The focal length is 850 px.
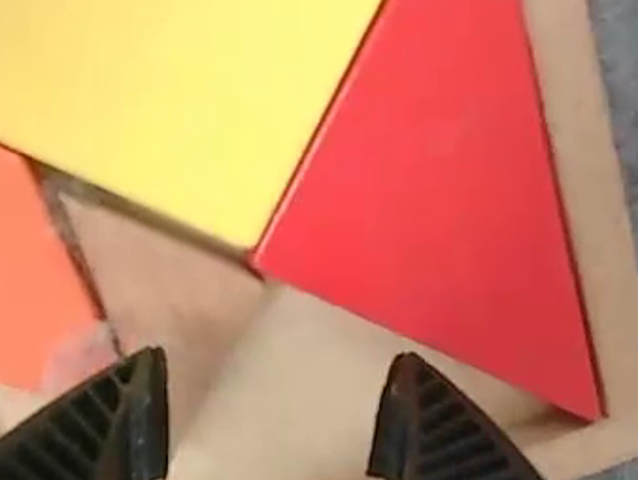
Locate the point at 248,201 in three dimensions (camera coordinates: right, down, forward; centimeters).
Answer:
(-1.1, -0.6, 13.4)

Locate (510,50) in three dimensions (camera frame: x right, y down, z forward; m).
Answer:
(0.029, -0.029, 0.138)

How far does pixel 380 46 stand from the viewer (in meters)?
0.13

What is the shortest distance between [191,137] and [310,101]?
0.02m

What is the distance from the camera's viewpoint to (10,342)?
0.13 metres

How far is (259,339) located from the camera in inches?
6.01

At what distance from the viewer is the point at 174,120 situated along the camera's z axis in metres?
0.13

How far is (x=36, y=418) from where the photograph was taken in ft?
0.35

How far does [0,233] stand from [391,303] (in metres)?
0.07

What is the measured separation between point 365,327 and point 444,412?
0.04m

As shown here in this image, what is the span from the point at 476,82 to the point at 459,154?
1.1 centimetres

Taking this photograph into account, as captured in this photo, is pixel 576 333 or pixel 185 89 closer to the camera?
pixel 185 89

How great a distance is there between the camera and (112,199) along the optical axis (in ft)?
0.44

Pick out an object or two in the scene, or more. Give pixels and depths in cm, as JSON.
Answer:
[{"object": "red triangle", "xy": [442, 189], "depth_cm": 14.1}, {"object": "yellow triangle", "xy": [174, 53], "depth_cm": 12.4}]

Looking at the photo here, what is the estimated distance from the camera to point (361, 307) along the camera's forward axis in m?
0.14

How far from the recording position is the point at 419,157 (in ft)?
0.46

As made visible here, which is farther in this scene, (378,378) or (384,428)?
(378,378)
